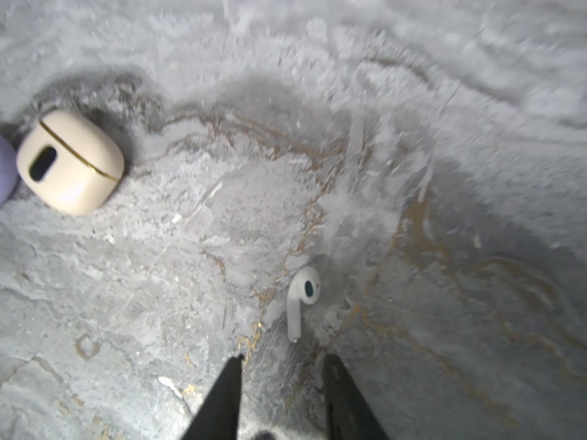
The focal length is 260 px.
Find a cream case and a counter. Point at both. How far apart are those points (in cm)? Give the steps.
Cream case: pixel (70, 162), depth ≈ 13.1 cm
Counter: pixel (487, 160), depth ≈ 12.4 cm
Offset in the image plane ≈ 20.7 cm
Depth offset = 13.1 - 12.4 = 0.7 cm
Total distance = sqrt(offset in the image plane^2 + depth offset^2) = sqrt(20.7^2 + 0.7^2) = 20.7 cm
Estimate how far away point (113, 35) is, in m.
0.17
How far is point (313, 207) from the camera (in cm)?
13.3
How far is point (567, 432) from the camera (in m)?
0.10
